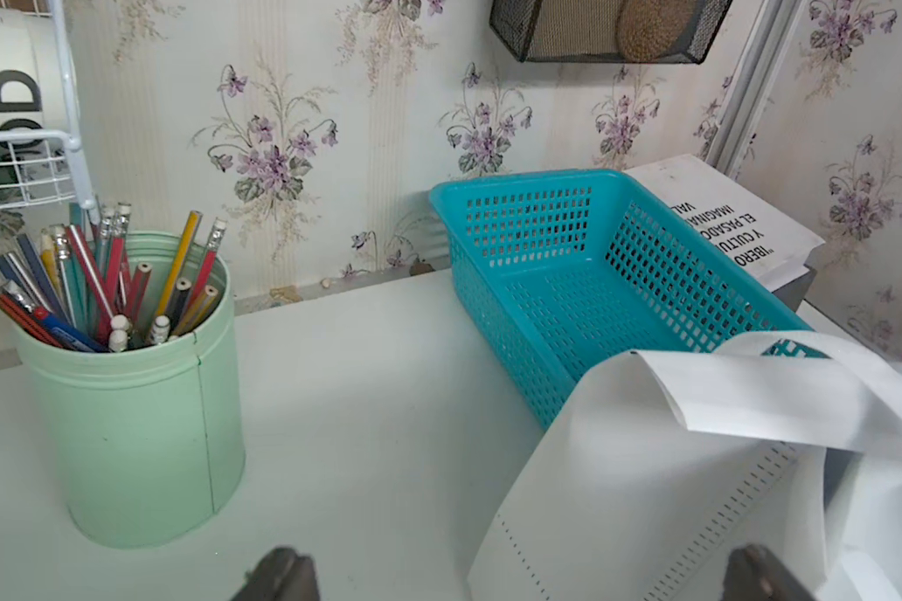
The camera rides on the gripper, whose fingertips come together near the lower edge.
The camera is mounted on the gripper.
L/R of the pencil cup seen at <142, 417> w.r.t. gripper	Left
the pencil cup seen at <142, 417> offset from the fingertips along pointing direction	7.1 inches
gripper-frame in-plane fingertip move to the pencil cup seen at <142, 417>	8.1 inches left, 5.3 inches down
